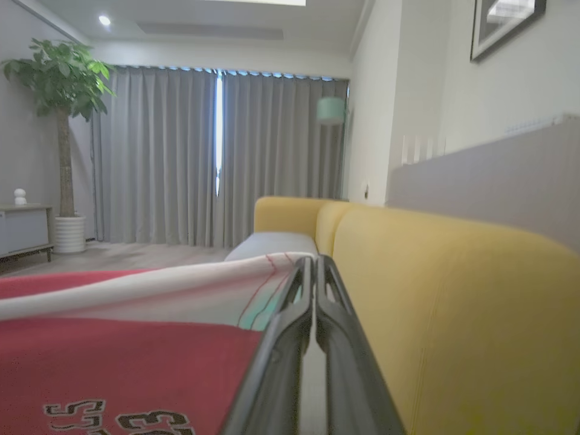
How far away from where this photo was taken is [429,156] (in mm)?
1614

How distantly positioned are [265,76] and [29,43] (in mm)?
2202

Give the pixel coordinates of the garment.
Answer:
(76, 362)

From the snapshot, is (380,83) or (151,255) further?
(151,255)

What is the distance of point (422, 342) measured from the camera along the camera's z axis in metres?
0.43

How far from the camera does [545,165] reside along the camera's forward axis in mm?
588

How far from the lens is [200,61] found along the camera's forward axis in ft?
11.66

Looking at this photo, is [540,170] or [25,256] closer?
[540,170]

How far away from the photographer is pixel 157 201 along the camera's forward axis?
3.73 meters

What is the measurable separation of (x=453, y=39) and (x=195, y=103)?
287.4cm

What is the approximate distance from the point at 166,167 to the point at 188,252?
44.08 inches

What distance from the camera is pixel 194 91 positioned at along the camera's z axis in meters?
3.64

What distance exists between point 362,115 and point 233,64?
179.5cm

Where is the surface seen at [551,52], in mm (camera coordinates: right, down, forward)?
(841, -537, 909)

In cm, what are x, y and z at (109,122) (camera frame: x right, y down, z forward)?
(-210.8, -109.9, 368.2)

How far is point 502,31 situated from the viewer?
1121 millimetres

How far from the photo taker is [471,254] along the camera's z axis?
0.42m

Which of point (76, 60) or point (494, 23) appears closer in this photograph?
point (494, 23)
